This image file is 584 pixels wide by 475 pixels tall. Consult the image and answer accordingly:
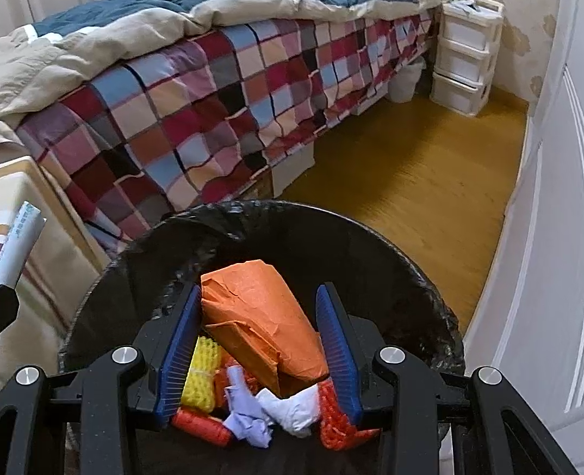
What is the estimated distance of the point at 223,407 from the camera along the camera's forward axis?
0.837ft

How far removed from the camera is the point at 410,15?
3.473ft

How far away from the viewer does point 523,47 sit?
123.8 centimetres

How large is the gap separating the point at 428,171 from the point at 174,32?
100.9cm

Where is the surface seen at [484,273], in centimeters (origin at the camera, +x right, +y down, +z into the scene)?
(57.3, 11.7, 87.9)

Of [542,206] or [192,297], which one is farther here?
[542,206]

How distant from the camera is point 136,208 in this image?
52.9 centimetres

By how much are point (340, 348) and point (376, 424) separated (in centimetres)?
2.5

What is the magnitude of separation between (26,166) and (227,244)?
0.211m

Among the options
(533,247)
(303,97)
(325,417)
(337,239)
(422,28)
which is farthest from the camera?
(422,28)

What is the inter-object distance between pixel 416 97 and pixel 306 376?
1.738m

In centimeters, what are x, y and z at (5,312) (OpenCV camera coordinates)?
(-12.0, 3.6, 10.1)

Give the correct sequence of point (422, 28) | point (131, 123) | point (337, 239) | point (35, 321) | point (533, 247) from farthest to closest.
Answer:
point (422, 28), point (533, 247), point (131, 123), point (337, 239), point (35, 321)

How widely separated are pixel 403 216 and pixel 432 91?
0.849 m

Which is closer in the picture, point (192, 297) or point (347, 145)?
point (192, 297)

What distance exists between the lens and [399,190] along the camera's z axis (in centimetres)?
111.2

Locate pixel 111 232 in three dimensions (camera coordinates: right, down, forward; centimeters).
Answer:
(-29.3, -0.3, 49.1)

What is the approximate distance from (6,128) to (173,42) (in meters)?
0.313

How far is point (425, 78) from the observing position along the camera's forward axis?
149.2cm

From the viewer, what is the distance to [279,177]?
3.501ft

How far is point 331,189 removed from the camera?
112.1cm

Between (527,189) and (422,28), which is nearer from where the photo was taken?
(527,189)

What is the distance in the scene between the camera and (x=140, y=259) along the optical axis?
262 mm
